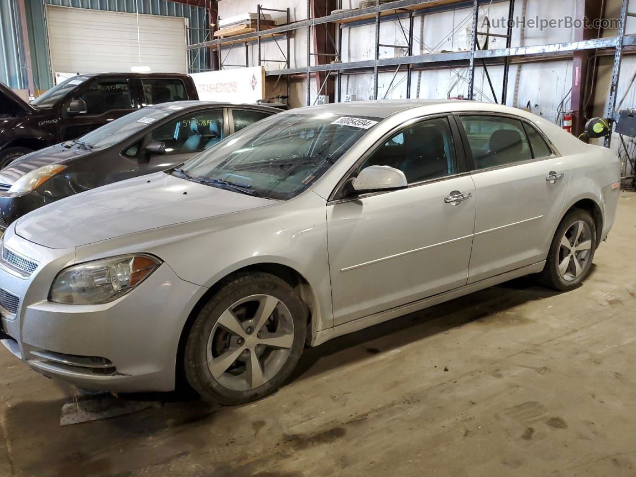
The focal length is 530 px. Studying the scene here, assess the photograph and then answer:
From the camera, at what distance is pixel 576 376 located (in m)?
2.78

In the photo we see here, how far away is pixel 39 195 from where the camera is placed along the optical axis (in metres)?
4.62

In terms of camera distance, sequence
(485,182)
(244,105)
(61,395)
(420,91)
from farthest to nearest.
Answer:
(420,91) → (244,105) → (485,182) → (61,395)

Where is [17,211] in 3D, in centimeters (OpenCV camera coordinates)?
(-261, -23, 458)

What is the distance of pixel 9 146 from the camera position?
6.92 meters

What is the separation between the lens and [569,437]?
227 centimetres

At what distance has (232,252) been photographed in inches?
90.3

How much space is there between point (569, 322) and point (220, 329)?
91.2 inches

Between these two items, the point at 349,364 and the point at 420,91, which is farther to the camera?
the point at 420,91

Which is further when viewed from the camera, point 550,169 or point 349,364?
point 550,169

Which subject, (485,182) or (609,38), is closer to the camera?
(485,182)

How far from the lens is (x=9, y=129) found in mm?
6830

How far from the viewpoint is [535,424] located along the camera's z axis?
2.37 m

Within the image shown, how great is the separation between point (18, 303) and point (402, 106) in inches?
88.2

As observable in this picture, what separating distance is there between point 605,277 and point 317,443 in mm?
3138

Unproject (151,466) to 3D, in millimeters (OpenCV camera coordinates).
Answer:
(-657, 903, 2091)

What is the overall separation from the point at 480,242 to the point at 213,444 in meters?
1.89

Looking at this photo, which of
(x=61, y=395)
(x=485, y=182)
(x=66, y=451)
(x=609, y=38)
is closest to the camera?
(x=66, y=451)

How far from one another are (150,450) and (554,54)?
371 inches

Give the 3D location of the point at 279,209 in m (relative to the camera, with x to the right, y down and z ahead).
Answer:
(-0.18, -0.14, 2.50)

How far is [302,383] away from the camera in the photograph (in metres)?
2.70

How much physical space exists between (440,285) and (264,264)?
1147 mm

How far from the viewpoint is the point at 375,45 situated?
1150cm
